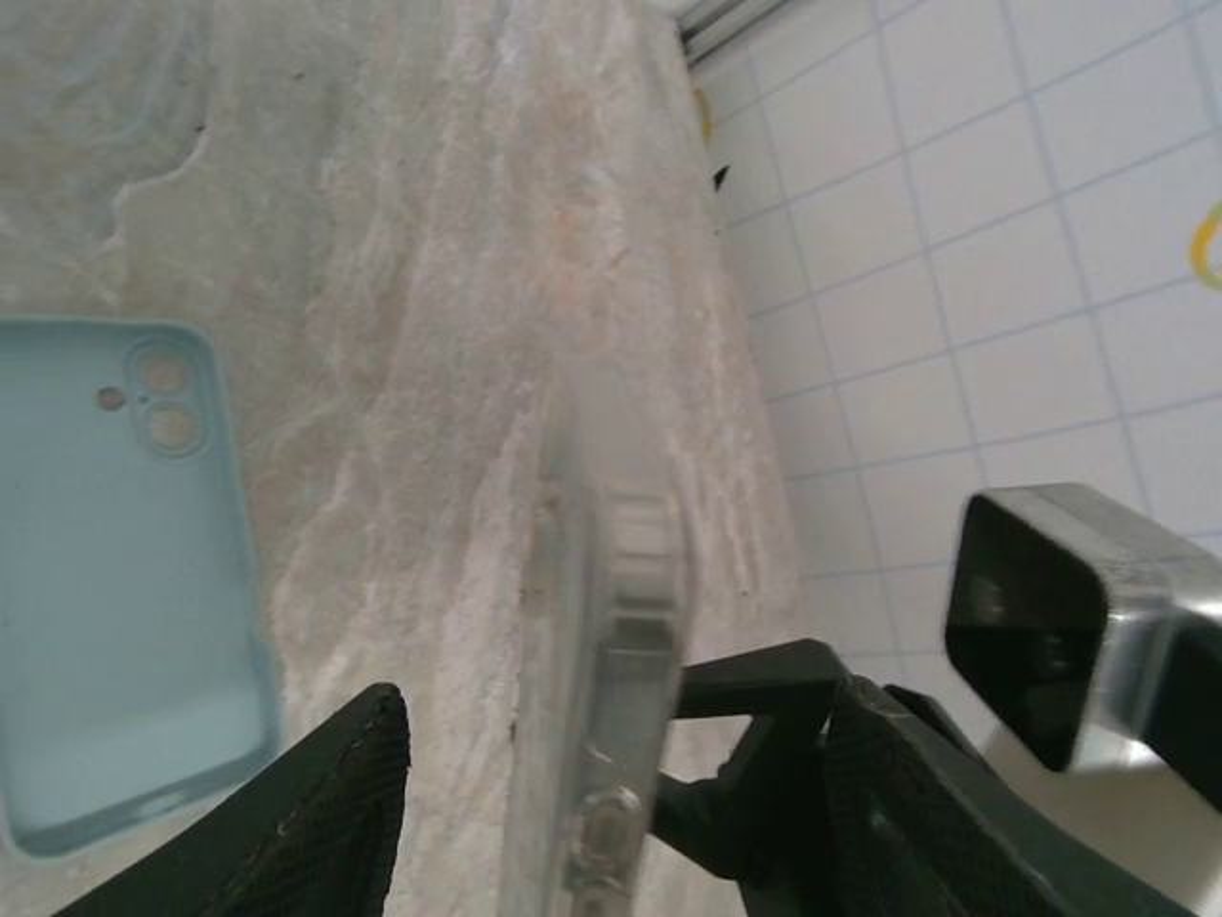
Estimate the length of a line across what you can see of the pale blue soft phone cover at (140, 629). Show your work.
Actual span ≈ 15.3 cm
Edge pixels: (140, 323), (140, 822)
Span in the image = 822 - 323 = 499 px
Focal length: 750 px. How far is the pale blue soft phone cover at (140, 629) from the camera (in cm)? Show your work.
Distance from the camera = focal length · actual span / span in the image = 750 · 15.3 / 499 = 23.0 cm
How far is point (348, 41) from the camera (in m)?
0.33
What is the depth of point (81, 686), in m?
0.21
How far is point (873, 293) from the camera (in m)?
0.55
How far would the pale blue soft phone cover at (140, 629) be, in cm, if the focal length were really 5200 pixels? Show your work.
Distance from the camera = focal length · actual span / span in the image = 5200 · 15.3 / 499 = 159.4 cm
